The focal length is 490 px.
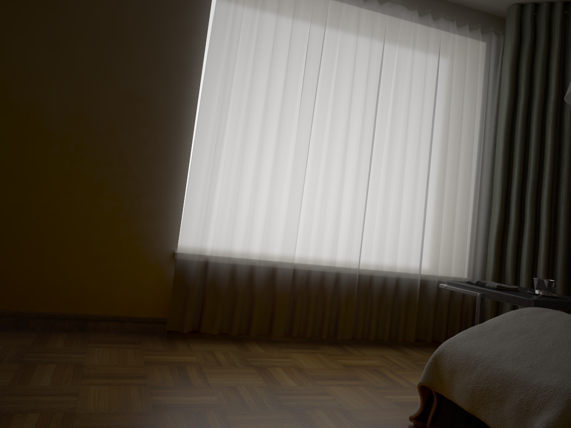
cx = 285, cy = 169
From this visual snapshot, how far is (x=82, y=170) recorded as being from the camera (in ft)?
9.01

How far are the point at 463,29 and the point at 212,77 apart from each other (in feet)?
6.22

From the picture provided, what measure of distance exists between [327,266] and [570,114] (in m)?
1.94

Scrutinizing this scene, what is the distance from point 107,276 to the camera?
9.06 ft

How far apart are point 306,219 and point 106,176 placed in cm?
121

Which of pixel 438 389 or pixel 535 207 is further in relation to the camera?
pixel 535 207

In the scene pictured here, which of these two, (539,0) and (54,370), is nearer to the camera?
(54,370)

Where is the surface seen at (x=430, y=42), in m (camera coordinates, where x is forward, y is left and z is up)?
(3.47, -1.02, 0.90)

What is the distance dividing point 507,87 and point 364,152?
120cm

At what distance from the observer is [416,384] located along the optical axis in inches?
97.7

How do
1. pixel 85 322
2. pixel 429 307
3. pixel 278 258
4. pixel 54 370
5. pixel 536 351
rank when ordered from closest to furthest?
pixel 536 351 → pixel 54 370 → pixel 85 322 → pixel 278 258 → pixel 429 307

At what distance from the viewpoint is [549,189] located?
3296mm

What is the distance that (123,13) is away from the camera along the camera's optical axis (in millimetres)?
2863

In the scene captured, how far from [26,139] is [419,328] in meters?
2.70

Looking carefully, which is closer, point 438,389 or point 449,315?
point 438,389

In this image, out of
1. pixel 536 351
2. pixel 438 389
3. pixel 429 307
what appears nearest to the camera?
pixel 536 351

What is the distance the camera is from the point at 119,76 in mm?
2839

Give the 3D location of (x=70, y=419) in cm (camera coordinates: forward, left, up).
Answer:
(164, 72, -84)

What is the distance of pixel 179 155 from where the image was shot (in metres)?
2.93

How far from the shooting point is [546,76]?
11.3 ft

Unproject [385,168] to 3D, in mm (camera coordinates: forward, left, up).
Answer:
(3298, -667, 7)

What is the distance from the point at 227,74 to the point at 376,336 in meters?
1.91

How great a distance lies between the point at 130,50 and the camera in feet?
9.40
